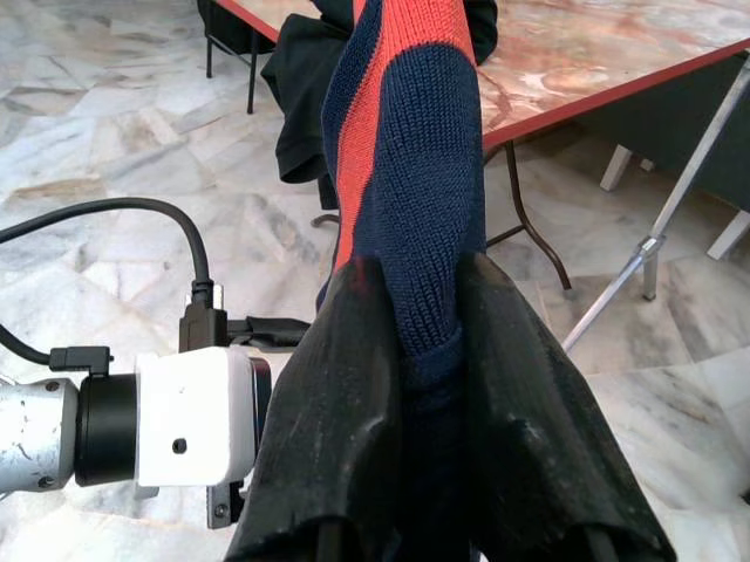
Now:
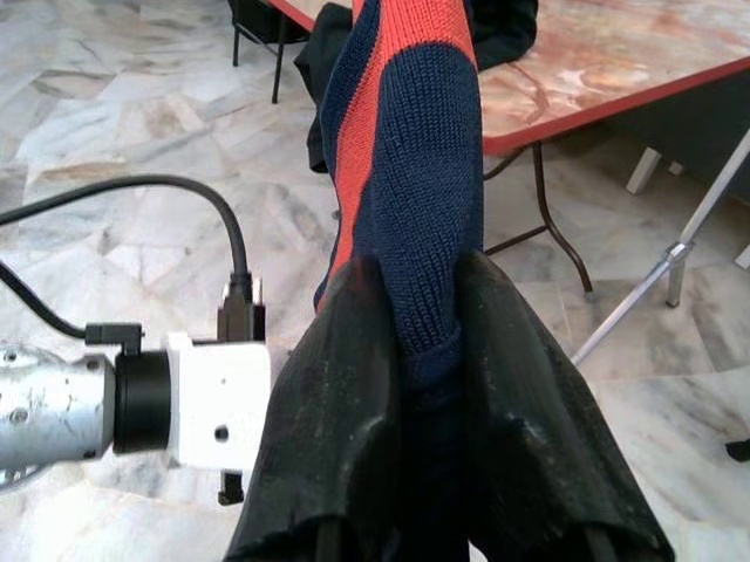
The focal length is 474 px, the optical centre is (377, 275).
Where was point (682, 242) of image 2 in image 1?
[653, 237]
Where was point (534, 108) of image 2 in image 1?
[497, 112]
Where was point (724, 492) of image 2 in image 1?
[705, 479]
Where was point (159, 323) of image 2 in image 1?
[138, 341]
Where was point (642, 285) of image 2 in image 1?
[618, 280]
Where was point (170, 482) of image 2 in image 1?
[154, 502]
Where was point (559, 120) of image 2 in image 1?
[522, 122]
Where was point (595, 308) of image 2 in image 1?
[574, 305]
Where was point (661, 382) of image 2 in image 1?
[641, 375]
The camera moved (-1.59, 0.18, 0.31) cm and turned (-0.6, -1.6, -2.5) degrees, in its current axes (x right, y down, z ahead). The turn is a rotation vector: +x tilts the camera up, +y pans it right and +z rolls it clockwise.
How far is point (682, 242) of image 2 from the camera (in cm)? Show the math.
In image 1: (653, 237)
Lens distortion: small
Corrected for the turn = (653, 237) rotated by (0.6, 1.6, 2.5) degrees = (673, 244)
Parallax in x = 673 - 682 = -9 px, too small to triangulate
Estimated depth ~ 92.7 cm
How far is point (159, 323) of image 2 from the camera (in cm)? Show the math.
In image 1: (138, 341)
Lens distortion: small
Corrected for the turn = (138, 341) rotated by (0.6, 1.6, 2.5) degrees = (152, 325)
Parallax in x = 152 - 159 = -7 px, too small to triangulate
Estimated depth ~ 112.4 cm
